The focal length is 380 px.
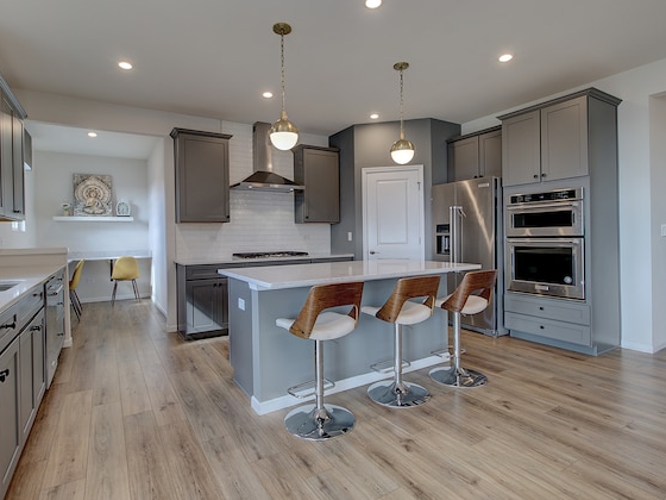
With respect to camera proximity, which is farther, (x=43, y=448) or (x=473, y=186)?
(x=473, y=186)

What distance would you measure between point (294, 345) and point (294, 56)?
8.37 feet

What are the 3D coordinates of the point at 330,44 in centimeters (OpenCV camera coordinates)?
(-3, -175, 323)

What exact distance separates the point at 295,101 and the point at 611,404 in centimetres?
419

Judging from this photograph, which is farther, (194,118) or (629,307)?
(194,118)

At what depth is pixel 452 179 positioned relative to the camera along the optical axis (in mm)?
5442

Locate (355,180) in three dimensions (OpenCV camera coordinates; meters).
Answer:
(0.32, -1.02, 5.56)

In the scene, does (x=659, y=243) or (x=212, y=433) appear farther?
(x=659, y=243)

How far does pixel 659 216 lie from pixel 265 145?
4.63 metres

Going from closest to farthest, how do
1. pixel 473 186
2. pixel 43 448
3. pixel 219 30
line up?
pixel 43 448 < pixel 219 30 < pixel 473 186

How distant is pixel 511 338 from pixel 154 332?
4412 mm

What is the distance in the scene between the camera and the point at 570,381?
3128 millimetres

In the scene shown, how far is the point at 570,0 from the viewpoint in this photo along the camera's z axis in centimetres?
270

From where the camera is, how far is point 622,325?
4.02 m

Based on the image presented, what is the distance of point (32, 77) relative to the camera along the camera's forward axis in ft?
12.2

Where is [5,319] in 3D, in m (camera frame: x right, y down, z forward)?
(-1.54, 0.33, 1.75)

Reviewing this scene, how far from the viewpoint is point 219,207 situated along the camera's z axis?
4.96 metres

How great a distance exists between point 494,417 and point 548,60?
324 centimetres

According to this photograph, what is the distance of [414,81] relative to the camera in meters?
4.06

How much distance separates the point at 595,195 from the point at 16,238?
7.48 m

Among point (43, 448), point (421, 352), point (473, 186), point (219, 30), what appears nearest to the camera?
point (43, 448)

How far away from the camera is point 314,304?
2.23 metres

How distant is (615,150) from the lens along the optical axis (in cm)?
399
